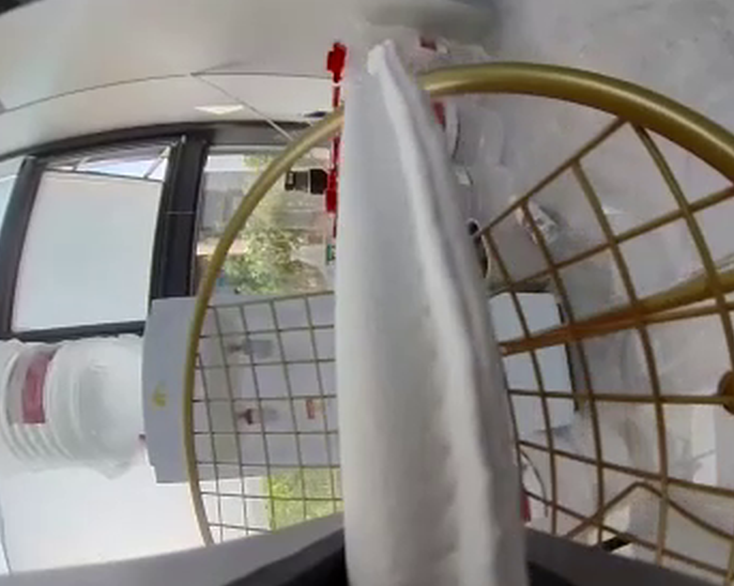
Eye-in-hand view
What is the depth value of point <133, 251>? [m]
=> 1.214 m from the camera.
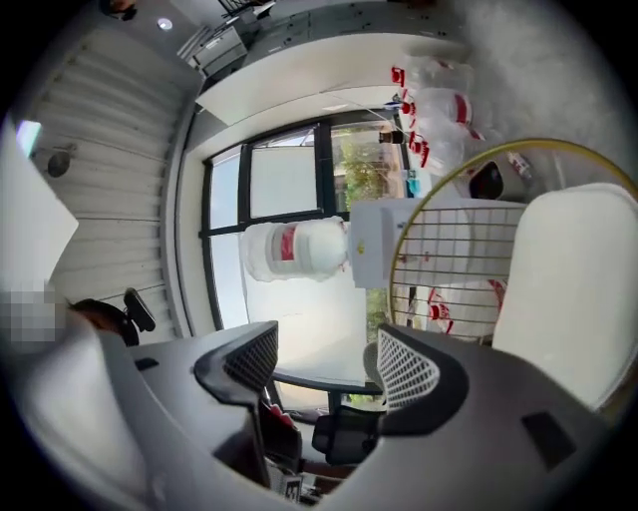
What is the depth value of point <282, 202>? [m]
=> 1.291 m from the camera.
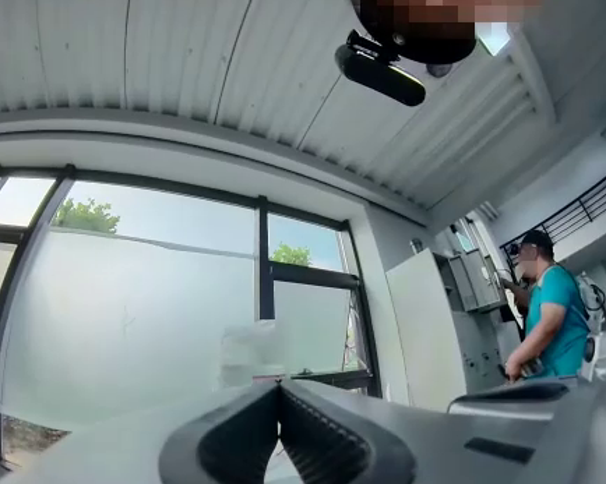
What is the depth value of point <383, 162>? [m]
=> 1.989 m from the camera.
